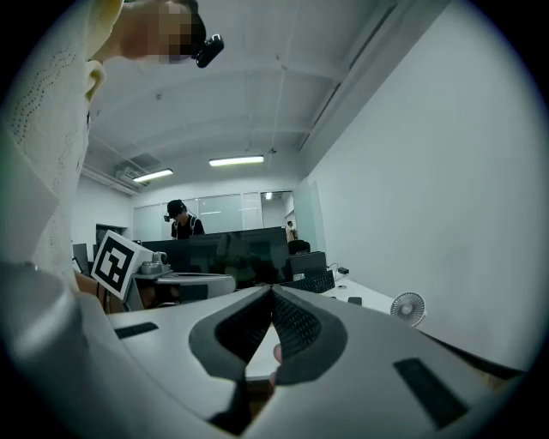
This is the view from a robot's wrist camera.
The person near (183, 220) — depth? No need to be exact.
roughly 129 cm
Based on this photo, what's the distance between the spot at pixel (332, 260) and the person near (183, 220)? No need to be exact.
roughly 240 cm
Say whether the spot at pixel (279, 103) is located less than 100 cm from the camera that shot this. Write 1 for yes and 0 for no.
0
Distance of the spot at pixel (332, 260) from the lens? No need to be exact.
roughly 220 cm
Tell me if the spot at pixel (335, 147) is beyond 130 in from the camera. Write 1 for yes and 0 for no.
0
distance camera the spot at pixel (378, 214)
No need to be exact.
roughly 120 cm
